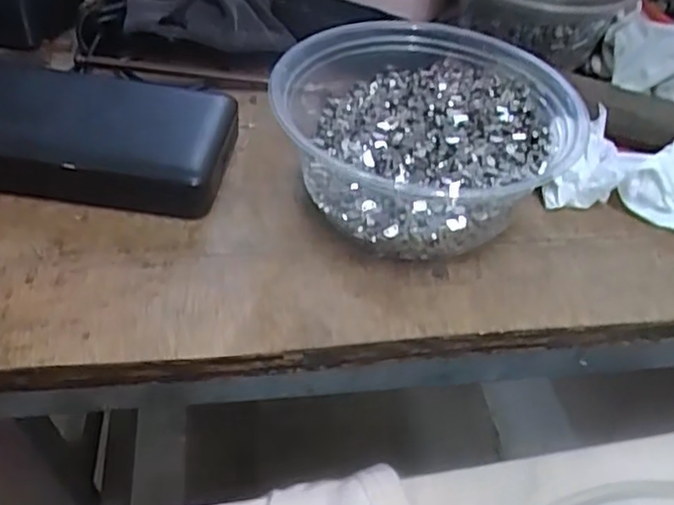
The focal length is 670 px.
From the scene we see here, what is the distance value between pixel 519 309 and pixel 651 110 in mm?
148

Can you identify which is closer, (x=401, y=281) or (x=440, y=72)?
(x=401, y=281)

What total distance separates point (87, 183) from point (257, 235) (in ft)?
0.260

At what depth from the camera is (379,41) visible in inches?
13.15

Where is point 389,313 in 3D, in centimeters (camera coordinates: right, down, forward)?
(2.2, 2.5, 27.4)

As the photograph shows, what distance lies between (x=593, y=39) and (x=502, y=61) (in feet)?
0.362

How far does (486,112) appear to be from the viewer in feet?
1.013

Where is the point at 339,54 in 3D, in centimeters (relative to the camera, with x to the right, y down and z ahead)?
(0.1, -9.7, 32.6)

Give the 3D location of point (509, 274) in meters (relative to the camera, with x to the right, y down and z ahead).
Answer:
(0.076, 0.010, 0.293)

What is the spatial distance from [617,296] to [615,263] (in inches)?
0.87

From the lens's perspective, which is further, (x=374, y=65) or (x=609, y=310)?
(x=374, y=65)

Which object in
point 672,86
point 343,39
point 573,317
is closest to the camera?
point 573,317

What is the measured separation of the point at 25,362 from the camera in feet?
0.795

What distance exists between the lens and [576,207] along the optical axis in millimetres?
330

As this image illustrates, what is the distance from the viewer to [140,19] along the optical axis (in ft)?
1.243

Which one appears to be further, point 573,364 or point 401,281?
point 573,364

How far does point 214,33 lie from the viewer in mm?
376

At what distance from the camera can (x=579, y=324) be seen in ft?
0.909

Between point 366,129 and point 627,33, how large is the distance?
0.193 m

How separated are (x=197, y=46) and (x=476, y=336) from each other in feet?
0.742

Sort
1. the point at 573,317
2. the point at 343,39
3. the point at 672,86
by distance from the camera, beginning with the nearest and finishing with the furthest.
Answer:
the point at 573,317, the point at 343,39, the point at 672,86

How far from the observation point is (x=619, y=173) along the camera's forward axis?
31.6cm

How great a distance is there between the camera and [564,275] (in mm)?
296
